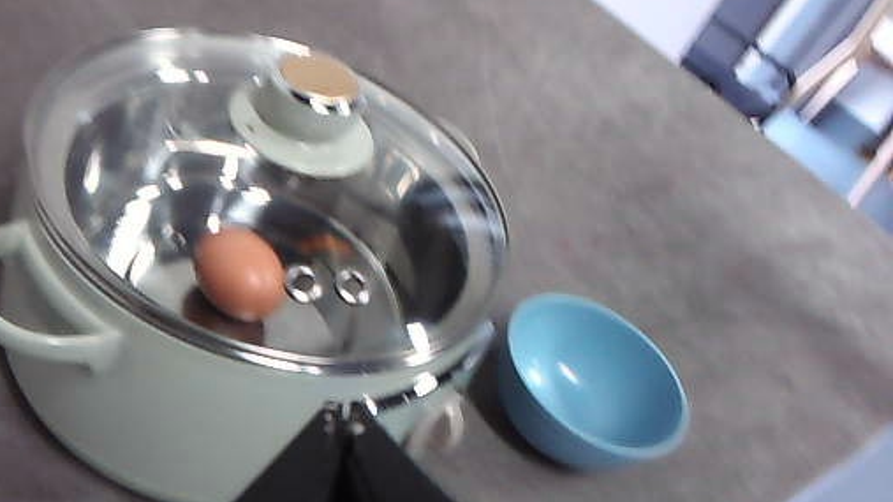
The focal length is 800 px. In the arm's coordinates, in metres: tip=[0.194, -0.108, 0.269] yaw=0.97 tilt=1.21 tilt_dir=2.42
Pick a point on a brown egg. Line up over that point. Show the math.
Brown egg: pixel (238, 273)
Spot straight below the gripper: below the image
Gap right in the image ≈ -0.001 m
Gap up in the image ≈ 0.222 m
Image right, in the arm's axes = (cos(yaw), sin(yaw)) = (cos(0.97), sin(0.97)) = (0.565, 0.825)
Image up, in the arm's axes = (-sin(yaw), cos(yaw)) = (-0.825, 0.565)
Move = gap right × image right + gap up × image up = -0.001 × (0.565, 0.825) + 0.222 × (-0.825, 0.565) = (-0.184, 0.125) m
Target = tip + move = (0.194, -0.108) + (-0.184, 0.125) = (0.010, 0.017) m
Distance to move = √((-0.184)² + 0.125²) = 0.222 m
Lined up already (within 0.02 m)? 0.222 ≥ 0.02, so no
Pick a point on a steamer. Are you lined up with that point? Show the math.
Steamer: pixel (173, 390)
Spot straight below the gripper: below the image
Gap right in the image ≈ -0.022 m
Gap up in the image ≈ 0.124 m
Image right, in the arm's axes = (cos(yaw), sin(yaw)) = (cos(0.97), sin(0.97)) = (0.565, 0.825)
Image up, in the arm's axes = (-sin(yaw), cos(yaw)) = (-0.825, 0.565)
Move = gap right × image right + gap up × image up = -0.022 × (0.565, 0.825) + 0.124 × (-0.825, 0.565) = (-0.115, 0.052) m
Target = tip + move = (0.194, -0.108) + (-0.115, 0.052) = (0.079, -0.056) m
Distance to move = √((-0.115)² + 0.052²) = 0.126 m
Lined up (within 0.02 m)? 0.126 ≥ 0.02, so no
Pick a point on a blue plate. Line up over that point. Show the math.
Blue plate: pixel (590, 381)
Spot straight below the gripper: below the image
Gap right in the image ≈ 0.245 m
Gap up in the image ≈ 0.259 m
Image right, in the arm's axes = (cos(yaw), sin(yaw)) = (cos(0.97), sin(0.97)) = (0.565, 0.825)
Image up, in the arm's axes = (-sin(yaw), cos(yaw)) = (-0.825, 0.565)
Move = gap right × image right + gap up × image up = 0.245 × (0.565, 0.825) + 0.259 × (-0.825, 0.565) = (-0.075, 0.348) m
Target = tip + move = (0.194, -0.108) + (-0.075, 0.348) = (0.119, 0.240) m
Distance to move = √((-0.075)² + 0.348²) = 0.356 m
Lined up already (within 0.02 m)? 0.356 ≥ 0.02, so no
